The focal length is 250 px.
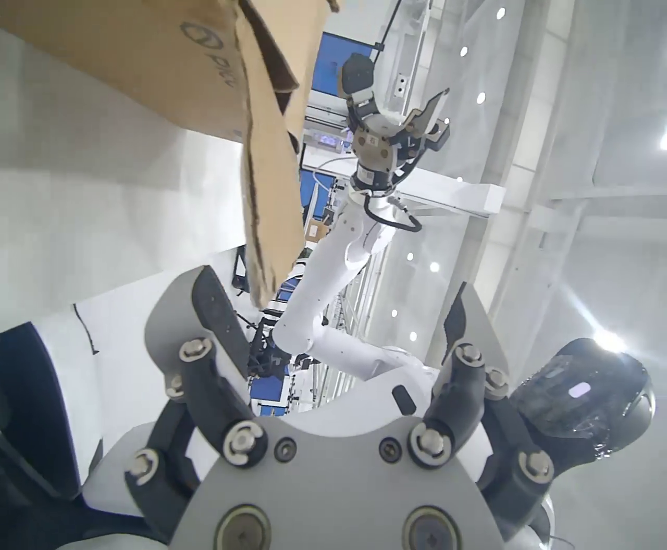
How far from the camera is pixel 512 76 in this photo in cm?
434.4

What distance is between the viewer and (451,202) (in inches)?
191.84

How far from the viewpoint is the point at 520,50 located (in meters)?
4.144

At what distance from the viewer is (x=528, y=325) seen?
172.97 inches

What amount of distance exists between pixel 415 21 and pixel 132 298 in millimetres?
6899

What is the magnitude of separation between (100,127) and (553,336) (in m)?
5.442

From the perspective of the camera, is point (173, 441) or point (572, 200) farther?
point (572, 200)

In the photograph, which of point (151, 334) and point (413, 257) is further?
point (413, 257)

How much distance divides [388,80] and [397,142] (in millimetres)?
6372

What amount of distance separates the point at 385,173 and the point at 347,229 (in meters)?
0.117

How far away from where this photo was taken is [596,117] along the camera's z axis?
338.9cm

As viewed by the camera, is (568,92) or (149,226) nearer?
(149,226)

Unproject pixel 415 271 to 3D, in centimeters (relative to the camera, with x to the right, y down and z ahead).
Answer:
(188.5, -8.5, 628.7)

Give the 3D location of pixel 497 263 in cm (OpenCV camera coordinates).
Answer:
(311.6, -23.1, 487.8)

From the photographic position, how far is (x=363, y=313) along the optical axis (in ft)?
21.130

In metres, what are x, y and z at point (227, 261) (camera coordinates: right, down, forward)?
(-1.198, -0.147, 2.623)

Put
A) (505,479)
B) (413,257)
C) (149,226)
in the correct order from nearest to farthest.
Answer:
(505,479) < (149,226) < (413,257)

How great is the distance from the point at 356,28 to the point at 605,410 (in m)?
3.428

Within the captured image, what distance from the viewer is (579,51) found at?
3518 millimetres

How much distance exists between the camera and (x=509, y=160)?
4.415 metres

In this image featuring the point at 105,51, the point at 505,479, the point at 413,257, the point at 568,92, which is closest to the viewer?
the point at 505,479

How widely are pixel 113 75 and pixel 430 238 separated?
618.8 cm

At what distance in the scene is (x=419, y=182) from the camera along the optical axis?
15.688ft
